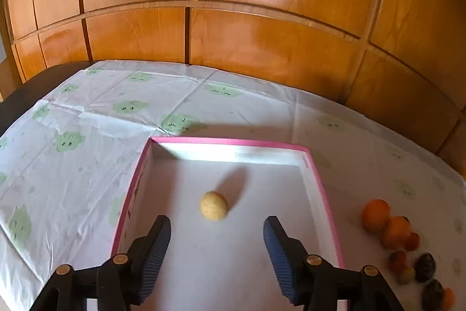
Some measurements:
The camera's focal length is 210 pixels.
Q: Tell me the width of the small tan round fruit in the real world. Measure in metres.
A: 0.026
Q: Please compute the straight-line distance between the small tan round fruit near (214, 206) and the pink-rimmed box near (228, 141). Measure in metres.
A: 0.080
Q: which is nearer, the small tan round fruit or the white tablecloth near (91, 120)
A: small tan round fruit
